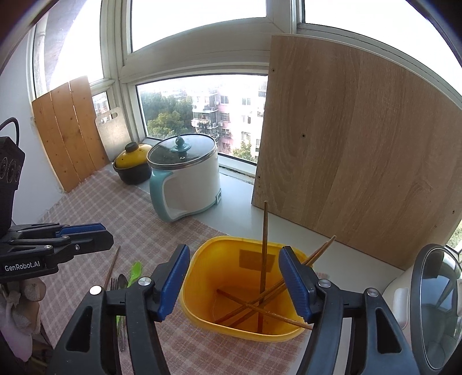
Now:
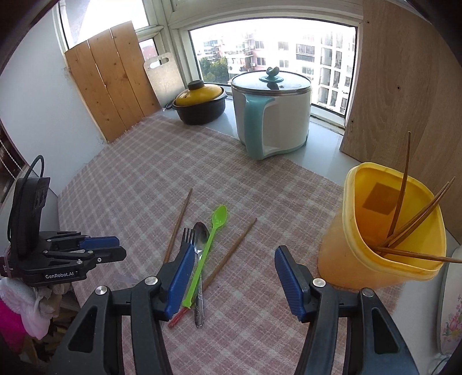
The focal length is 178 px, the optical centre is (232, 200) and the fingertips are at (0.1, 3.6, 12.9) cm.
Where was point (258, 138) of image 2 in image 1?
[163, 207]
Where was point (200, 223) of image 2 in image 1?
[122, 275]
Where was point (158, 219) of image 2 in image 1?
[96, 269]
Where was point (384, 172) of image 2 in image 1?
[242, 241]
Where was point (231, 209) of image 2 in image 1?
[145, 265]
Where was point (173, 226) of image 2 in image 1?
[106, 275]
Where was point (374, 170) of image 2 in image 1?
[231, 241]
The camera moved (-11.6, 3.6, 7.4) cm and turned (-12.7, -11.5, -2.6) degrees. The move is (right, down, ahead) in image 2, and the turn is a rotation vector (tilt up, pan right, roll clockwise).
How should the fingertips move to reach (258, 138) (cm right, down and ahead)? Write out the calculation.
Match in image 1: (163, 207)
Lens distortion: too large to triangulate
Depth ≈ 28.9 cm
Right of the camera ≈ 4.5 cm
Down from the camera ≈ -10.7 cm
From the fingertips = (right, down, depth) − fingertips = (4.5, -10.7, 28.9) − (0.1, 3.6, 12.9) = (4.4, -14.3, 16.0) cm
If I closed now, would that point be between the fingertips? no
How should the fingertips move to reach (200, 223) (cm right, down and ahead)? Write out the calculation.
Match in image 1: (122, 275)
Lens distortion: too large to triangulate
Depth ≈ 28.3 cm
Right of the camera ≈ -5.2 cm
Down from the camera ≈ 3.8 cm
From the fingertips = (right, down, depth) − fingertips = (-5.2, 3.8, 28.3) − (0.1, 3.6, 12.9) = (-5.3, 0.2, 15.4) cm
If I closed now, would that point be between the fingertips? no
